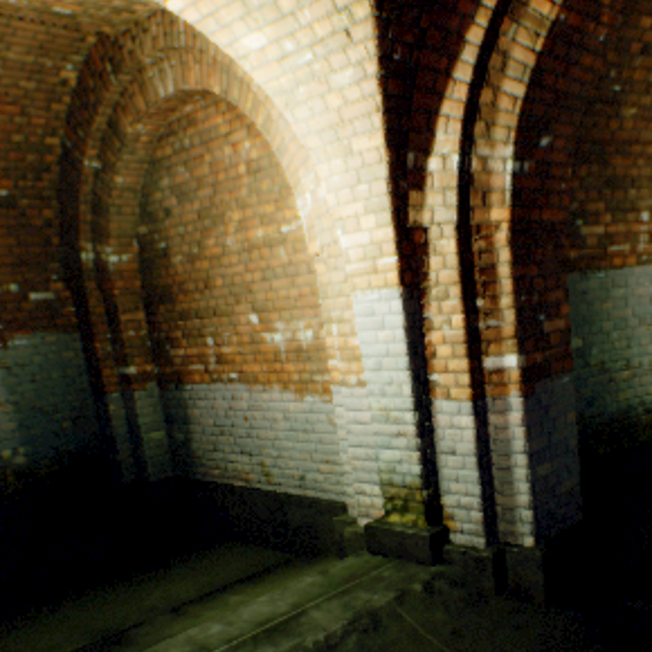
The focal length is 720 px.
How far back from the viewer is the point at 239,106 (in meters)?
6.21

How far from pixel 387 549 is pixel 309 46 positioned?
326cm

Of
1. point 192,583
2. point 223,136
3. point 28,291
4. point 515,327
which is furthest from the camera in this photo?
point 28,291

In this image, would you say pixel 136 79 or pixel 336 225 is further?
pixel 136 79

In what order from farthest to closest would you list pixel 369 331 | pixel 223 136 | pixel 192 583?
pixel 223 136 > pixel 192 583 > pixel 369 331

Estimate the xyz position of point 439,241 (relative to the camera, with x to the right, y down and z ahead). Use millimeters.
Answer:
(747, -506, 4627)

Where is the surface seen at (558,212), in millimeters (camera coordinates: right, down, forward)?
(1558, -731, 4732)

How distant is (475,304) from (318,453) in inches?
97.6

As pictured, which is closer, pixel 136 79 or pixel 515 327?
pixel 515 327

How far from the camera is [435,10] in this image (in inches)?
175

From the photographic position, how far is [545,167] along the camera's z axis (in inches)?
180

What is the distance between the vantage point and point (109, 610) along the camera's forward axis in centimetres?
609

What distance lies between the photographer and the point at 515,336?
443cm

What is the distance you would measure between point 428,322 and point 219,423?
349 centimetres

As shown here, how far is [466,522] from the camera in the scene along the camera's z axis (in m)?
4.67

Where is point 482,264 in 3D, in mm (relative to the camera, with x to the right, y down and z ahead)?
(1015, -372, 4580)

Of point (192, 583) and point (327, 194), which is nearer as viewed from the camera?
point (327, 194)

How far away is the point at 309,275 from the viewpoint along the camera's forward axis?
629cm

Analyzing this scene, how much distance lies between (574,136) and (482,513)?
2.54 m

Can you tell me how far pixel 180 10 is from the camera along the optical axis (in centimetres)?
506

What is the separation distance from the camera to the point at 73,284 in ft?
27.7

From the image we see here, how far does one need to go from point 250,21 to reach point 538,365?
2717mm

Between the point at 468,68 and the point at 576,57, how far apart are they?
670 millimetres
